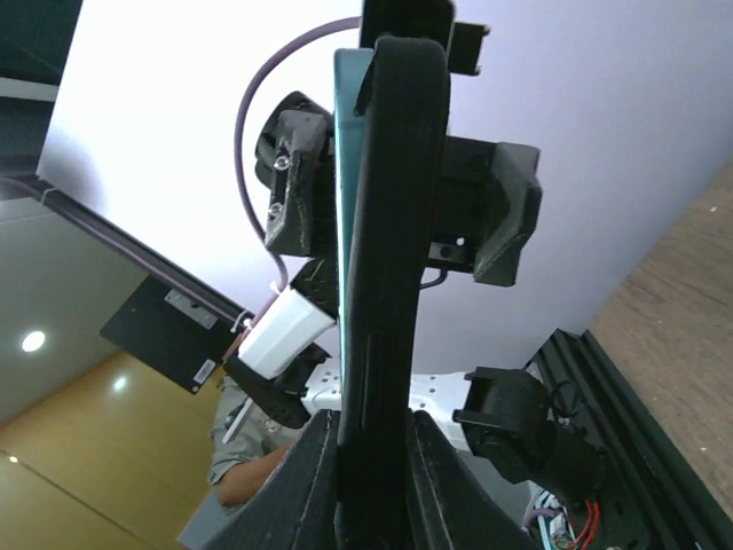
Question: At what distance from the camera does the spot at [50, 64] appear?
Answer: 253.6 cm

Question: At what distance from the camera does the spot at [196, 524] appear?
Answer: 332.4 cm

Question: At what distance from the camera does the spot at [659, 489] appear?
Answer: 37.4 cm

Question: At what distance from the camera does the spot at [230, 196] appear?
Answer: 75.4 cm

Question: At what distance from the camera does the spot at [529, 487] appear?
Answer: 53.6 cm

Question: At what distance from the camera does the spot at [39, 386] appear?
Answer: 342.2 cm

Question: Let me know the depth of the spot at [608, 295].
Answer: 68.6 cm

